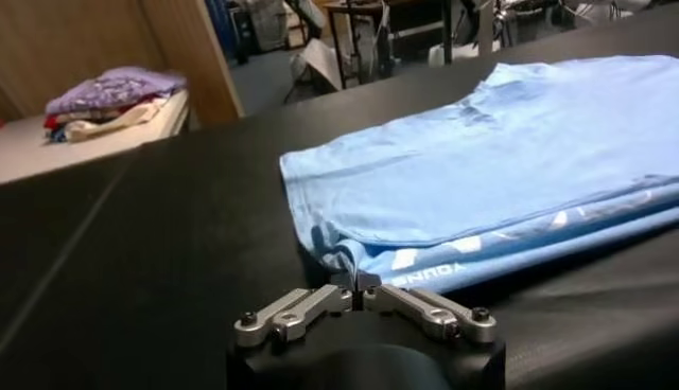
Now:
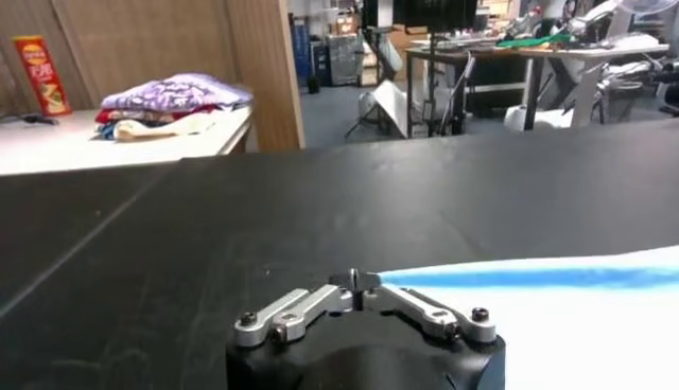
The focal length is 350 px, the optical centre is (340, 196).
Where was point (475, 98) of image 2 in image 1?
[401, 42]
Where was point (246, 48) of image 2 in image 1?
[167, 33]
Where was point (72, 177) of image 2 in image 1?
[49, 177]
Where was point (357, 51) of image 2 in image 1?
[278, 13]
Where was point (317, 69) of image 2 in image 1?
[242, 37]
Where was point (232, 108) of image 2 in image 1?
[170, 94]
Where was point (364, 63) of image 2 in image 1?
[288, 24]
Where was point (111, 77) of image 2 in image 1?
[33, 85]
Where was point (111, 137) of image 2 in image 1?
[64, 139]
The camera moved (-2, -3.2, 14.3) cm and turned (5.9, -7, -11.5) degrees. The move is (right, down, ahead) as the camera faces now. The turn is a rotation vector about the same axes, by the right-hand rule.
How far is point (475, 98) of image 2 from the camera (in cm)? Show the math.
In image 1: (401, 42)
Lens distortion: small
Without the rotation = (401, 42) rotated by (-5.9, 7, 11.5) degrees = (469, 98)
Shift in x = 469 - 475 = -6 px, too small to triangulate
Estimated depth: about 372.6 cm
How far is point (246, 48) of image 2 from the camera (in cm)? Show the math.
In image 1: (167, 33)
Lens distortion: small
Without the rotation = (167, 33) rotated by (-5.9, 7, 11.5) degrees = (252, 57)
Shift in y = 57 - 48 = 9 px, too small to triangulate
Estimated depth: about 109.7 cm
